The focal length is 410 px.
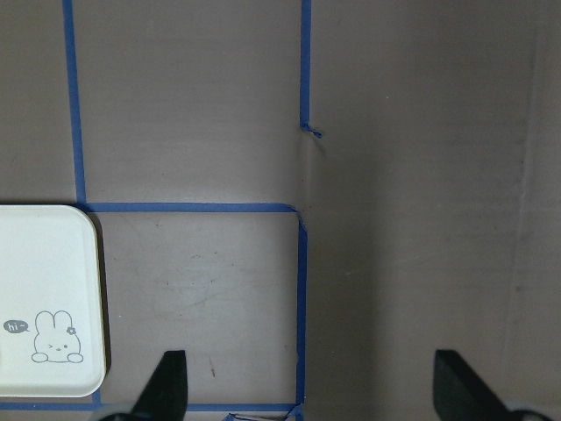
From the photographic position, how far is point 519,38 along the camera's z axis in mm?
416

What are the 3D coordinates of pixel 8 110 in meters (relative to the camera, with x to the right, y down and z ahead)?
(-0.287, -0.106, 0.424)

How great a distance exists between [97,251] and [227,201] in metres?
0.154

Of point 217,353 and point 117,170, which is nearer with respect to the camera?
point 117,170

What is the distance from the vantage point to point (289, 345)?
0.470m

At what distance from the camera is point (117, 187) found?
0.439 m

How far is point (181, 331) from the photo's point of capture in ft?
1.530

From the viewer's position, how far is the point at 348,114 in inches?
16.82

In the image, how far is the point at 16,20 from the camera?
1.342ft

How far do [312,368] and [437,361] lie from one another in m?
0.358

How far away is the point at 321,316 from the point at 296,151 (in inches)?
7.42

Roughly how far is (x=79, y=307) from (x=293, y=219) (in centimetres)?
26.1

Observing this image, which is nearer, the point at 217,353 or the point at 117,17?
the point at 117,17

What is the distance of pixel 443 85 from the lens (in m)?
0.423

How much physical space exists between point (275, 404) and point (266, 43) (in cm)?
40.6

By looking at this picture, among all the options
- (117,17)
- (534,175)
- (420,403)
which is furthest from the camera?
(420,403)

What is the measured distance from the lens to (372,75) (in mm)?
421

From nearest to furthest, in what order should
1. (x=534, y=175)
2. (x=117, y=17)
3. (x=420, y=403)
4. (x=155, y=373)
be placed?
1. (x=155, y=373)
2. (x=117, y=17)
3. (x=534, y=175)
4. (x=420, y=403)

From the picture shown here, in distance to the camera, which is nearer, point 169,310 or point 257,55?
point 257,55

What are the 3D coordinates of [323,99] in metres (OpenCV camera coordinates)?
(0.042, -0.118, 0.424)

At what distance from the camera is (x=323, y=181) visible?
1.441 feet

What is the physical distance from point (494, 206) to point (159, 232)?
369mm

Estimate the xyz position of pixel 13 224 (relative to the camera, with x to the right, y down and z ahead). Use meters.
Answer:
(-0.294, 0.013, 0.442)
